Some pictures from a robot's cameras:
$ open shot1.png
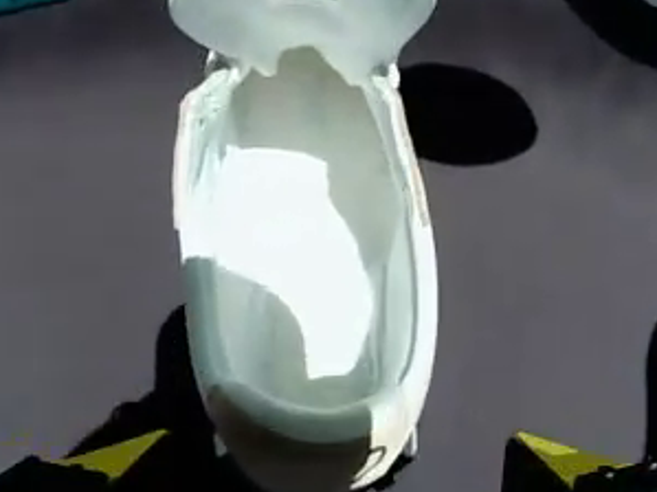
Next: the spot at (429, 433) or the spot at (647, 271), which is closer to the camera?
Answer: the spot at (429, 433)
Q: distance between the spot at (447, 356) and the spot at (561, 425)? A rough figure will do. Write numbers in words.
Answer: seventy-five millimetres
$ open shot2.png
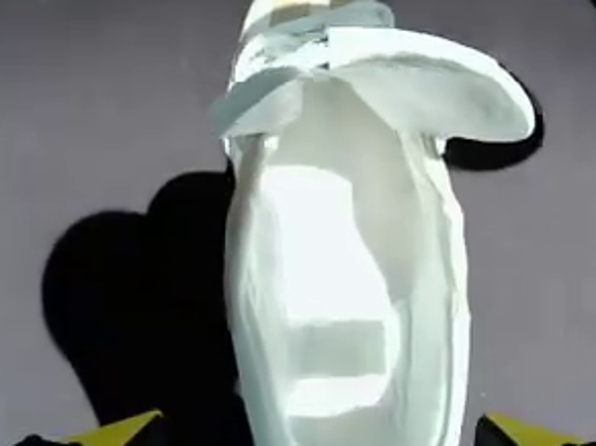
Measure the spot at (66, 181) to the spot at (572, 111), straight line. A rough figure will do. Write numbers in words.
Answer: three hundred forty-nine millimetres
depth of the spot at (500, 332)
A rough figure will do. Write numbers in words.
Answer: two hundred thirty-one millimetres
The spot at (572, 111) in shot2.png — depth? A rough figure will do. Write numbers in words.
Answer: two hundred sixty-five millimetres
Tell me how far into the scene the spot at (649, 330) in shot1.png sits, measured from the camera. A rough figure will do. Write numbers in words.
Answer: two hundred thirty-three millimetres
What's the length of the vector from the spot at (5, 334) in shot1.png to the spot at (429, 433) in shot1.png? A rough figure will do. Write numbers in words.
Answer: two hundred forty millimetres
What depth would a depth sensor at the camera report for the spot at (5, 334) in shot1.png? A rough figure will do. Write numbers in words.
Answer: two hundred nineteen millimetres
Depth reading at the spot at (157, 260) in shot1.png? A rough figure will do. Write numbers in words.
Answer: two hundred forty-one millimetres
